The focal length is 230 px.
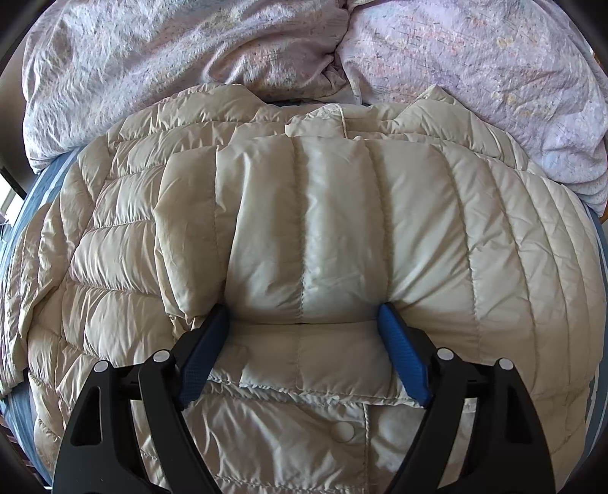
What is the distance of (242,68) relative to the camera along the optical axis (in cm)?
16.6

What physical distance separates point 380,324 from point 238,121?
158mm

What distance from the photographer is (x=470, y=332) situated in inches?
3.59

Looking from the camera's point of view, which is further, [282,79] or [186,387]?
[282,79]

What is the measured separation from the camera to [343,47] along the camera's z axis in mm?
170

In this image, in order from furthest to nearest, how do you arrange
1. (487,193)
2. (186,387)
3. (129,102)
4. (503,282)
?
1. (129,102)
2. (487,193)
3. (503,282)
4. (186,387)

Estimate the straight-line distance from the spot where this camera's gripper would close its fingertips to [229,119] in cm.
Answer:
14.2

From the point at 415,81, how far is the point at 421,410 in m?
0.250

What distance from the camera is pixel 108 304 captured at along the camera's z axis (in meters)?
0.090

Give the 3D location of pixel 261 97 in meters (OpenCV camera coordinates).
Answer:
(-0.041, -0.145, 0.193)

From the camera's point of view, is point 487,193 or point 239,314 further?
point 487,193

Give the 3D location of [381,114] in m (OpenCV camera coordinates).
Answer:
(0.062, -0.106, 0.159)

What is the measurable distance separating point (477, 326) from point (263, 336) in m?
0.107

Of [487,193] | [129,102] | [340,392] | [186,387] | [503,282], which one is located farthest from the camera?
[129,102]

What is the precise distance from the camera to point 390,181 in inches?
4.57

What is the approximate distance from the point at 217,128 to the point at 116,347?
0.150 meters

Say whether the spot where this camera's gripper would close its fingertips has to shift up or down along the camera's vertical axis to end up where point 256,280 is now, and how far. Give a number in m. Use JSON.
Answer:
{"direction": "up", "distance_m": 0.022}

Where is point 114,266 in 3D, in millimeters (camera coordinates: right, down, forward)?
(-106, 11, 100)

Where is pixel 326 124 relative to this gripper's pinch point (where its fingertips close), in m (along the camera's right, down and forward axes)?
(0.015, -0.120, 0.015)

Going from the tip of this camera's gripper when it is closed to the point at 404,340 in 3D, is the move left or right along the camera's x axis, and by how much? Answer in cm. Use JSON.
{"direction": "right", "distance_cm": 3.6}

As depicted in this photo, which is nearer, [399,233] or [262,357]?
[262,357]

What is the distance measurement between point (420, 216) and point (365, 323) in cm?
6.1

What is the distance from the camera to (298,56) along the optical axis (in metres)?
0.166

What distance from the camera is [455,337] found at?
0.091 meters

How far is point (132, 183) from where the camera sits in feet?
0.411

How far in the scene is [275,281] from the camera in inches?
3.80

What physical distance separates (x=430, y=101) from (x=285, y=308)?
0.647 ft
